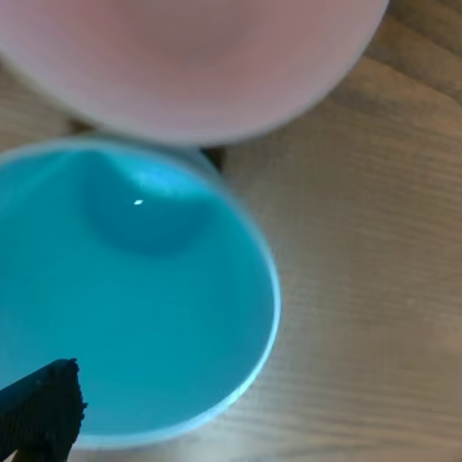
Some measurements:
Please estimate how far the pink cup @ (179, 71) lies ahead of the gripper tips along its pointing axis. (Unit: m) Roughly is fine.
0.09 meters more.
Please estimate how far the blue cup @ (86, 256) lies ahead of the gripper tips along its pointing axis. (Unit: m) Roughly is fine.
0.06 meters more.
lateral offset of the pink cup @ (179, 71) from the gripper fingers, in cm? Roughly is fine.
3 centimeters to the left to line up with the pink cup @ (179, 71).
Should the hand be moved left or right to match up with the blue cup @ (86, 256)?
The answer is left.
